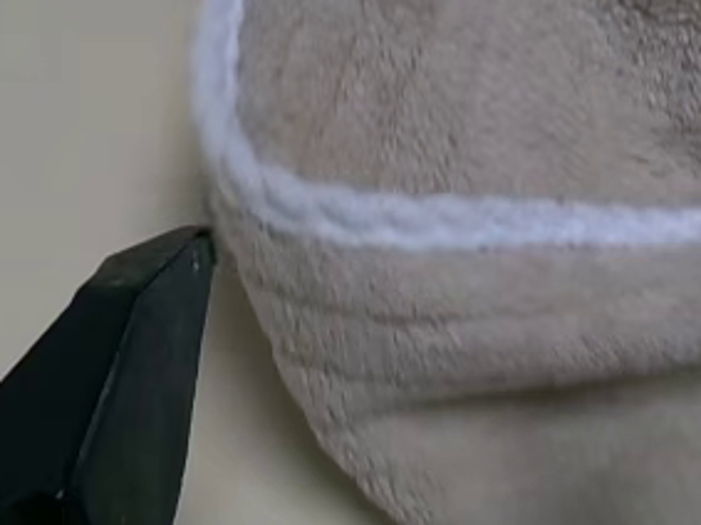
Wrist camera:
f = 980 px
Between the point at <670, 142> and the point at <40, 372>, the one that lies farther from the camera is the point at <670, 142>.
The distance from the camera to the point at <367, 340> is 17cm.
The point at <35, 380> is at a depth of 9cm.
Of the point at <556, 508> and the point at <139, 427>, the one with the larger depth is the point at <556, 508>.
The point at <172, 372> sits 11cm from the camera.
